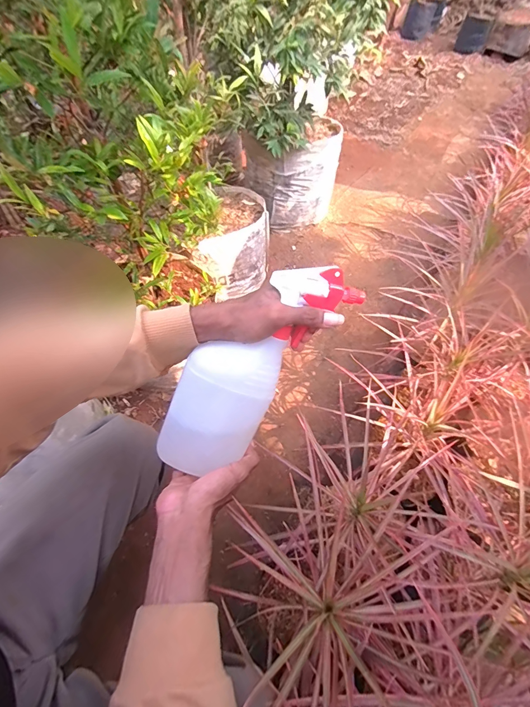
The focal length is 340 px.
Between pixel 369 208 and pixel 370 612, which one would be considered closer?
pixel 370 612

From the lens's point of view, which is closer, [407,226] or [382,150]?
[407,226]

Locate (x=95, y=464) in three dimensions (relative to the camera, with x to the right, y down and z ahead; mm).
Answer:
(-242, 159, 484)

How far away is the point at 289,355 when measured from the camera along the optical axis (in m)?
0.994

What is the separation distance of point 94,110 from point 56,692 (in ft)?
2.394

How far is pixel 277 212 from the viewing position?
1.300 m

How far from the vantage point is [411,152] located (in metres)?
1.979

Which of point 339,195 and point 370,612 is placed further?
point 339,195

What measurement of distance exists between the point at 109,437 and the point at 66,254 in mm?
374

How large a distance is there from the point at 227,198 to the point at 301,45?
1.403 ft

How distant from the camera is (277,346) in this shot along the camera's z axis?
34.7 centimetres

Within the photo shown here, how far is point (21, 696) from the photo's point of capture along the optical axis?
13.83 inches

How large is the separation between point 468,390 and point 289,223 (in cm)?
96.8

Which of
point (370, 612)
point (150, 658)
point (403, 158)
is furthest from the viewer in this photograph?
point (403, 158)

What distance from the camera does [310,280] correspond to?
32.7cm

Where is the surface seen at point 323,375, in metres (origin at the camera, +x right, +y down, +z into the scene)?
(0.167, 0.061, 0.965)

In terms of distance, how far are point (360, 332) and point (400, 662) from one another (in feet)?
2.683

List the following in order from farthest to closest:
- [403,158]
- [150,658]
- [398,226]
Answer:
[403,158] > [398,226] > [150,658]

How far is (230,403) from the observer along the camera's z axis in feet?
1.155

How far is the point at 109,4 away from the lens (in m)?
0.346

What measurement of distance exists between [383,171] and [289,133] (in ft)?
3.301

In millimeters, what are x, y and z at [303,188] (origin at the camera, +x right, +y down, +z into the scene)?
(145, -613, 1259)

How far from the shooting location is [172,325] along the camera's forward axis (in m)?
0.330
